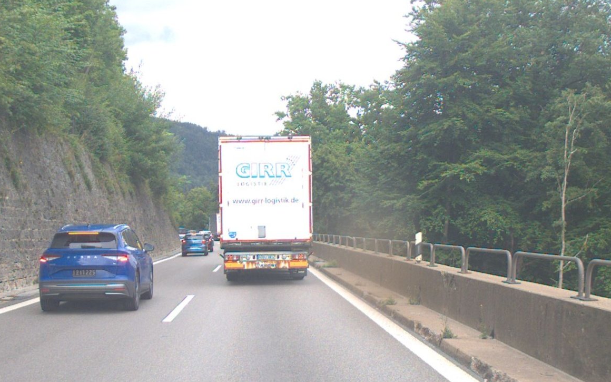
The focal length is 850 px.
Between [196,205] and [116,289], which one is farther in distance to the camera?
[196,205]

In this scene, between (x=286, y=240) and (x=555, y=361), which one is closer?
(x=555, y=361)

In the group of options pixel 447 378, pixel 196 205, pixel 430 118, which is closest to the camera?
pixel 447 378

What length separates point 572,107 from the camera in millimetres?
50540

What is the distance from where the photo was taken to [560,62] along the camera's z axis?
206 feet

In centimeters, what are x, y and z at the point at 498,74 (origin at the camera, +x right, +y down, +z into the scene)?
(1259, -728, 5650)

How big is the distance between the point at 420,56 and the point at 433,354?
4717 centimetres

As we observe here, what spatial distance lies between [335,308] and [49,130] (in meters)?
13.9

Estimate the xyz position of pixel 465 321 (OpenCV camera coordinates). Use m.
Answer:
(2.41, 1.87, 12.82)

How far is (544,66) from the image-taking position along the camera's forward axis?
189 ft

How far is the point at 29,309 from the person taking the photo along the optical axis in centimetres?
1668

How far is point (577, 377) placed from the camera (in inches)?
320

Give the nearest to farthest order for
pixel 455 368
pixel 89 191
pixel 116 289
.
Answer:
pixel 455 368, pixel 116 289, pixel 89 191

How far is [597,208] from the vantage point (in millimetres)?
55036

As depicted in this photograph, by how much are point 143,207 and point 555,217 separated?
26.1 m

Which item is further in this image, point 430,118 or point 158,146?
point 430,118

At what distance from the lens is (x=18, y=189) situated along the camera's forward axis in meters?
24.3

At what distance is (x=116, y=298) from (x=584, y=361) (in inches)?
341

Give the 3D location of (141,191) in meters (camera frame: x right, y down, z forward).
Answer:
(-10.34, 0.02, 53.58)

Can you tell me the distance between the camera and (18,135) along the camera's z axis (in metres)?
26.1

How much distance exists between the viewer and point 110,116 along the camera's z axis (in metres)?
41.2

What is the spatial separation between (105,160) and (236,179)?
2045 centimetres

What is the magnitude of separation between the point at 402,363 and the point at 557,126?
43.6 metres
